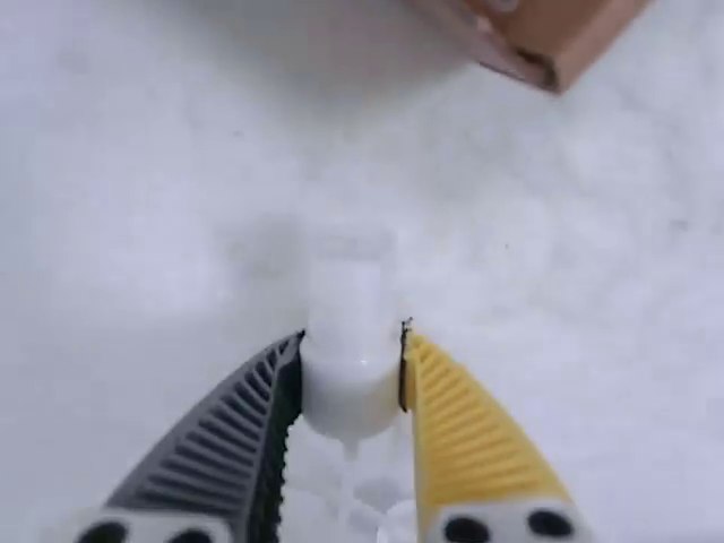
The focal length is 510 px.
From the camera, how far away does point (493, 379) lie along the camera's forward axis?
161 mm

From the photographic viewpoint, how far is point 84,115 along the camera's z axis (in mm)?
127

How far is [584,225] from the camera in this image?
0.139 metres

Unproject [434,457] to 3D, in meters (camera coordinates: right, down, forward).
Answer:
(0.013, 0.035, 0.096)

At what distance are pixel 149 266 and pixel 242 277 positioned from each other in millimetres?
26

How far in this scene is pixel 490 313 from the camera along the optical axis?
0.151 metres

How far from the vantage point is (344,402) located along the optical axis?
0.386 feet

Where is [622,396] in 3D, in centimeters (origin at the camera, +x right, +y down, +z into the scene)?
(8.3, 3.9, 16.3)

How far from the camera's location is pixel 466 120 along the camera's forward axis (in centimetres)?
12.7

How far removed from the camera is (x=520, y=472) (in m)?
0.090

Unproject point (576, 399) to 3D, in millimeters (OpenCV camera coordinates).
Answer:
(68, 41, 164)

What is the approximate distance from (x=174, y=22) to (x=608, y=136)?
4.26 inches

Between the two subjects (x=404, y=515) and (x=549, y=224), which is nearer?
(x=549, y=224)

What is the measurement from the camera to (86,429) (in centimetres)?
17.0

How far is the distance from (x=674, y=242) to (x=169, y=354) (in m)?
0.150

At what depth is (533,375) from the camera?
0.524 feet

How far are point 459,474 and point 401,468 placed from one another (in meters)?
0.090

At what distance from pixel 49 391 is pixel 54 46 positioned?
0.343ft

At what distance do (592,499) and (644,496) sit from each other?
0.061 ft

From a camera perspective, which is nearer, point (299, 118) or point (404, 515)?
point (299, 118)
